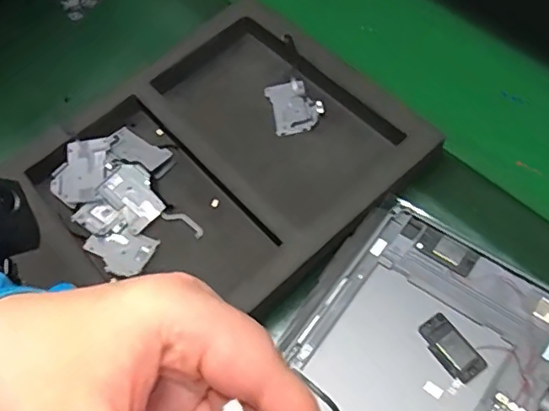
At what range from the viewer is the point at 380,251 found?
1.153 feet

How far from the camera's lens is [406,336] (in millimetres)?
324

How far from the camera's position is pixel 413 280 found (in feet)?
1.109

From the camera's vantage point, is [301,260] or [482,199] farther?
[482,199]

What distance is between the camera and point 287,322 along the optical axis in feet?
1.120

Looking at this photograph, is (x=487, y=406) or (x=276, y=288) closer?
(x=487, y=406)

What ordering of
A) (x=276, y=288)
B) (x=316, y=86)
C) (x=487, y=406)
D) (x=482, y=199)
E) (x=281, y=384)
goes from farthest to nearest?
(x=316, y=86) > (x=482, y=199) > (x=276, y=288) > (x=487, y=406) > (x=281, y=384)

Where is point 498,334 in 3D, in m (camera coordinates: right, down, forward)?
(0.131, 0.076, 0.317)

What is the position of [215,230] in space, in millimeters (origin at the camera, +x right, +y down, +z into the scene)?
(-42, 18, 389)

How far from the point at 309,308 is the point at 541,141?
0.276m

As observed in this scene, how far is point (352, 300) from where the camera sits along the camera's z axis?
1.110 ft

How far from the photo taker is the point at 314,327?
332 millimetres

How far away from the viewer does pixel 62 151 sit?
0.419m

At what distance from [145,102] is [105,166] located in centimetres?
5.9

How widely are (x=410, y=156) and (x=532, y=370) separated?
0.154m

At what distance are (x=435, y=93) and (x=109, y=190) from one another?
11.56 inches

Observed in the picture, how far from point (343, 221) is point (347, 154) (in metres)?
0.059

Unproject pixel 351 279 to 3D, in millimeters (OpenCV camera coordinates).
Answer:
(48, 46, 344)

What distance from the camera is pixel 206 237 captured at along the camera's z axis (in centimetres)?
38.7

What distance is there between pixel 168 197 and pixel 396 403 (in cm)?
21.1

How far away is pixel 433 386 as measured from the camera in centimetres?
31.0

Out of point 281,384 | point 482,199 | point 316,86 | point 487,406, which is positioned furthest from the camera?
point 316,86

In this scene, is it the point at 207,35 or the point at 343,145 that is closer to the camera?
the point at 343,145
